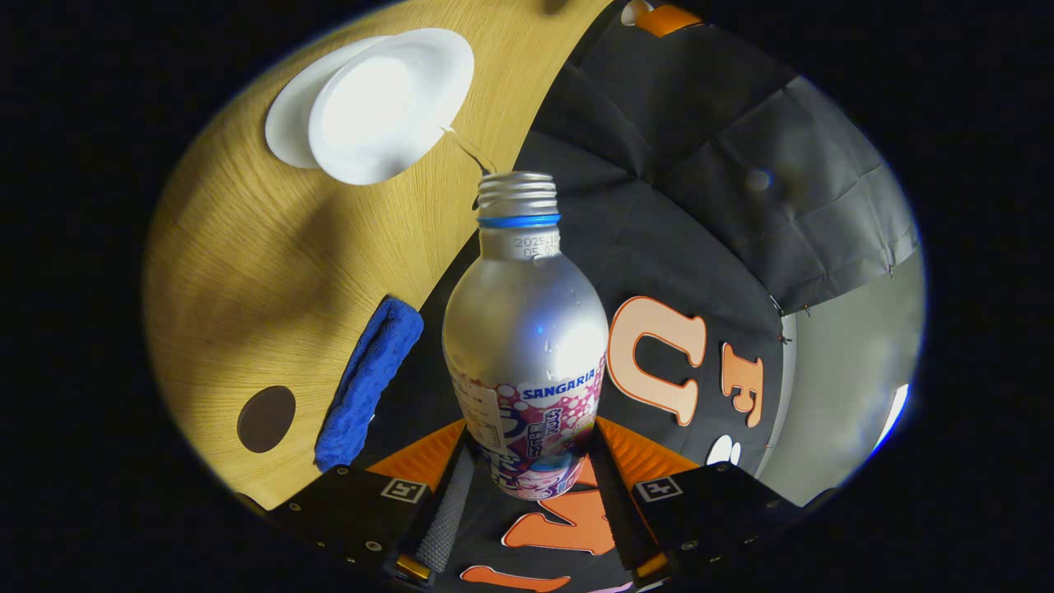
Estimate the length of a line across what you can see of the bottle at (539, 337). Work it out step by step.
Real size ≈ 5.5 cm
Edges: (443, 323), (606, 347)
Size in the image = √((606 − 443)² + (347 − 323)²) = 165 px
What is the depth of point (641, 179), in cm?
78.6
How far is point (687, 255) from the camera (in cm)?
74.8
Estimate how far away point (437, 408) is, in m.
0.44
